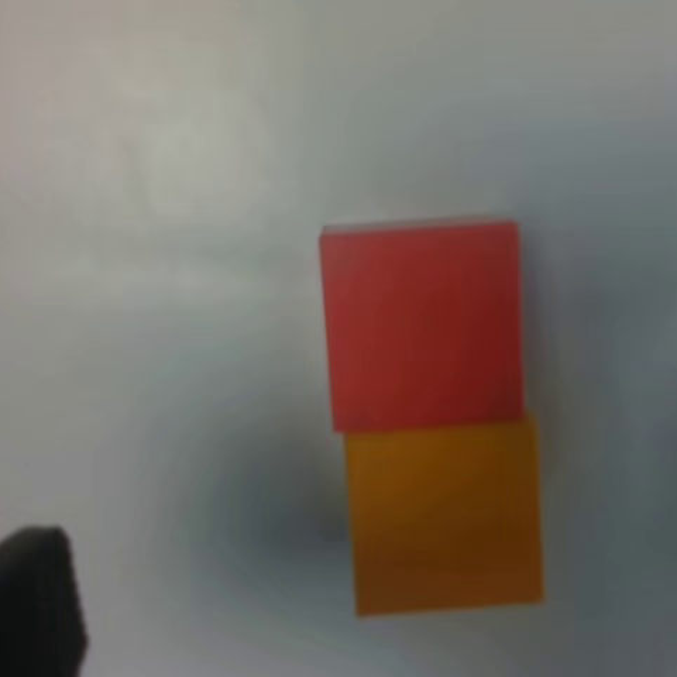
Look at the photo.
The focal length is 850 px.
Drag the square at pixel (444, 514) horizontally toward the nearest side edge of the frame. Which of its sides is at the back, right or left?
left
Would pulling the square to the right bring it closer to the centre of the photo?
no
